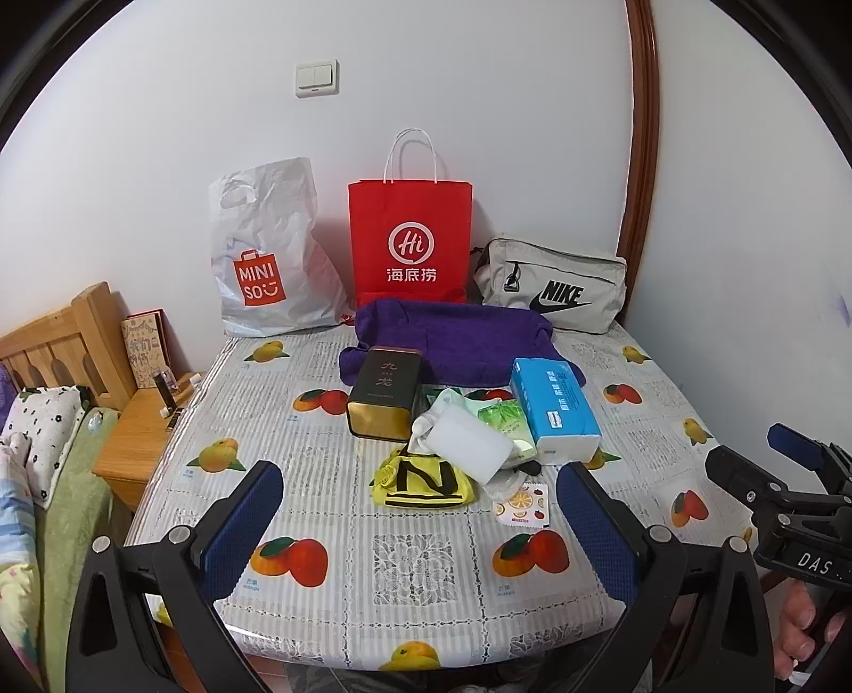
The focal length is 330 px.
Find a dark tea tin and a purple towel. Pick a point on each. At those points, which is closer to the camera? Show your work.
Dark tea tin: at (383, 397), depth ≈ 38.1 cm
Purple towel: at (458, 341), depth ≈ 59.6 cm
Comparison: 38.1 < 59.6
Closer: dark tea tin
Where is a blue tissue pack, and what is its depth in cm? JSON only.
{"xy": [554, 407], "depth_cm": 38.1}
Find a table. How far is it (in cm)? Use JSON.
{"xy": [329, 603], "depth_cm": 23.8}
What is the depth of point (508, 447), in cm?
31.3
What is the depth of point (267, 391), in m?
0.473
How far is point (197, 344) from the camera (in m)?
0.749
